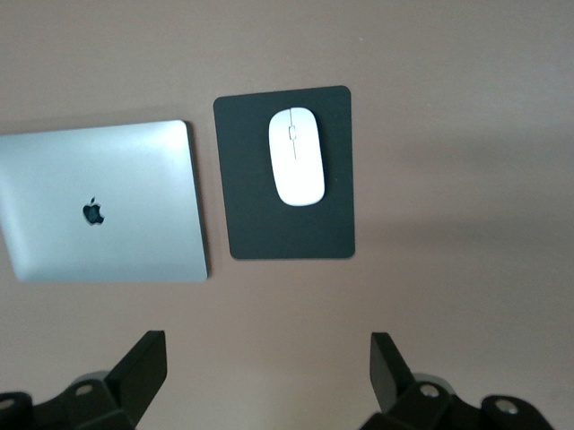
**the white mouse located at <293, 133> how wide
(in cm)**
5.6 cm

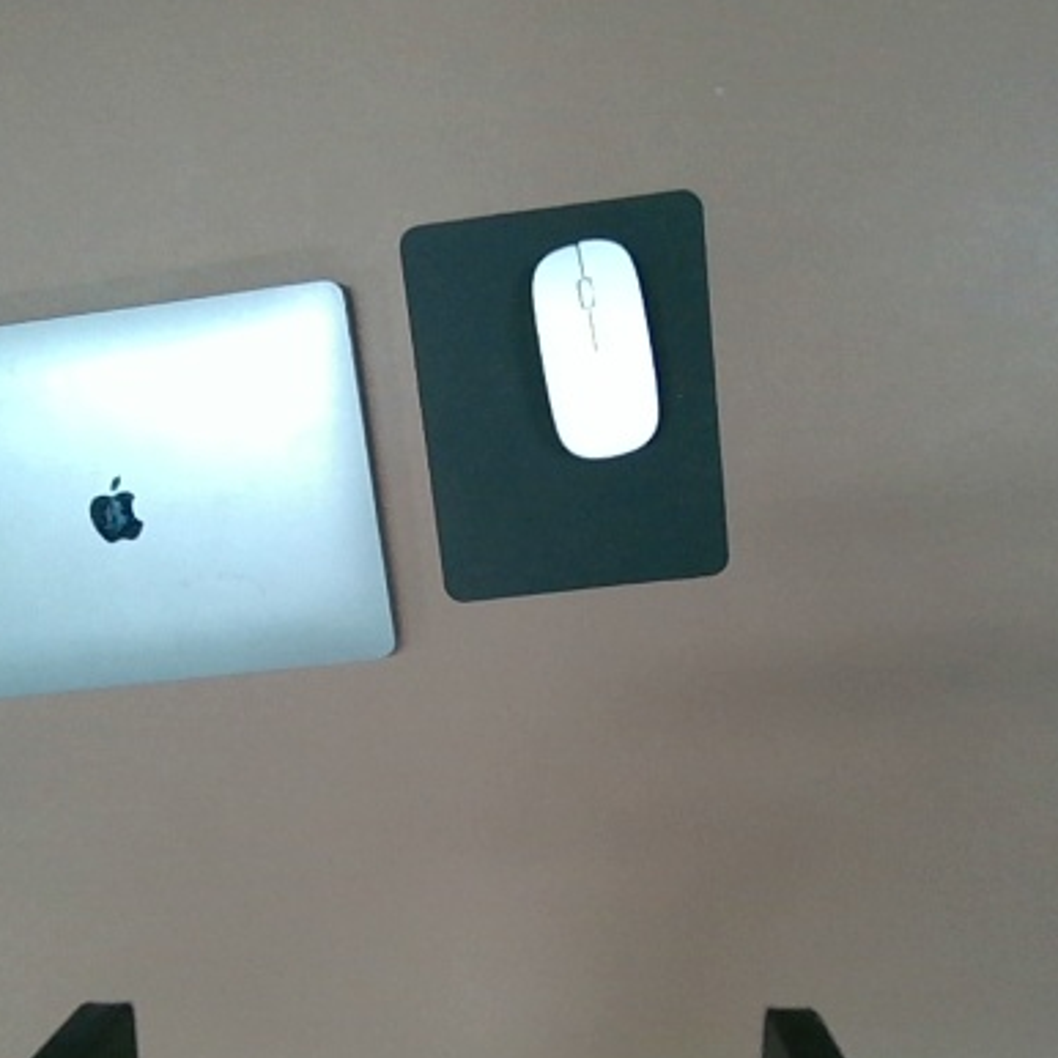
**the mouse located at <590, 308> how wide
(in cm)**
6.0 cm

